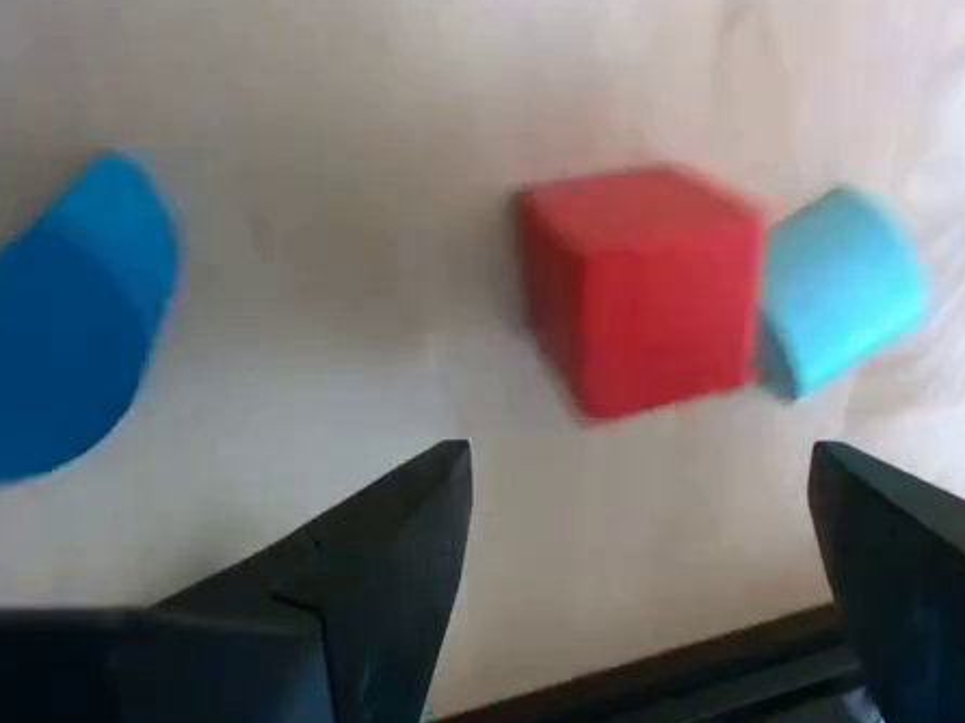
Q: Mirror the photo across its vertical centre line. From the blue block at pixel (847,295), which way is the red block at pixel (641,241) now, left or right?
a: left
b: right
A: b
Q: To help a person at the camera spot the blue block at pixel (847,295), should I tell them it's left or right of the red block at pixel (641,241)?
a: left
b: right
A: b
